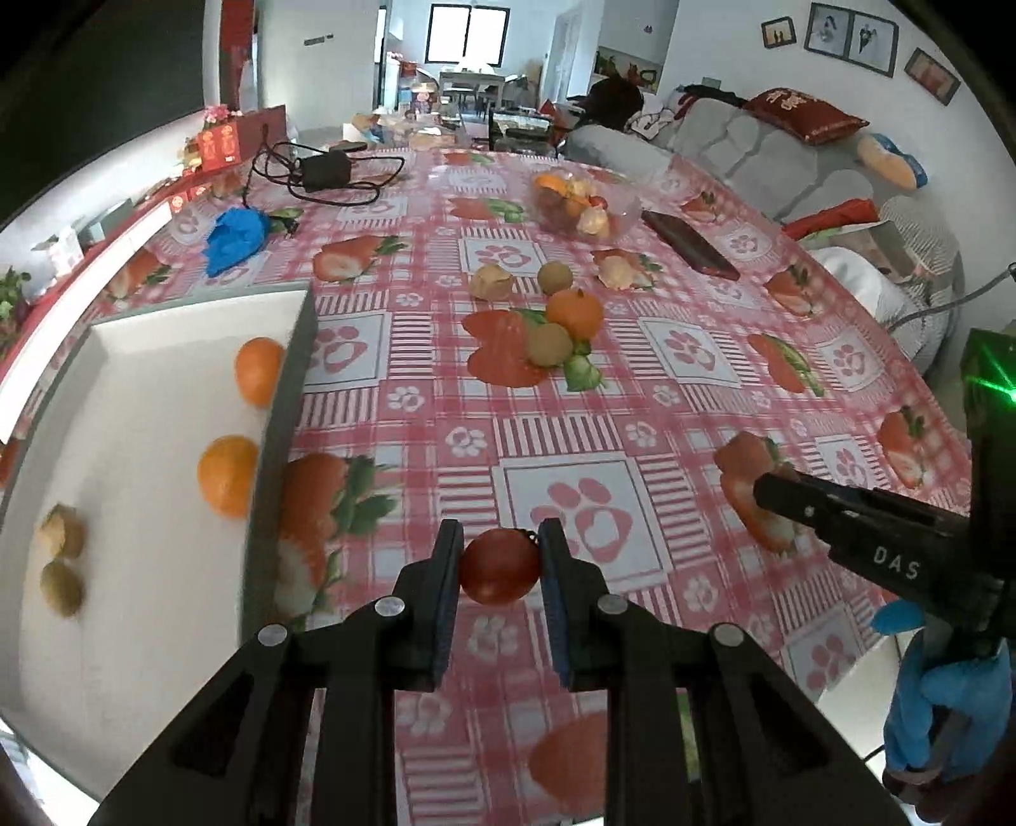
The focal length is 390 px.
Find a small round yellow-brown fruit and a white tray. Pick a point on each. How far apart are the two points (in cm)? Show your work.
Small round yellow-brown fruit: pixel (548, 342), depth ≈ 22.0 cm
White tray: pixel (178, 577), depth ≈ 12.0 cm
Offset in the image plane ≈ 20.5 cm
Depth offset = 22.0 - 12.0 = 10.0 cm
Total distance = sqrt(offset in the image plane^2 + depth offset^2) = sqrt(20.5^2 + 10.0^2) = 22.8 cm
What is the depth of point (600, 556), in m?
0.161
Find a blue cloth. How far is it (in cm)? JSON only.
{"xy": [238, 236], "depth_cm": 28.6}
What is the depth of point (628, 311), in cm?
28.3
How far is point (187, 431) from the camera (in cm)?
16.5
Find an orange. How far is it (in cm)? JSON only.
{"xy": [227, 466], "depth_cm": 12.8}
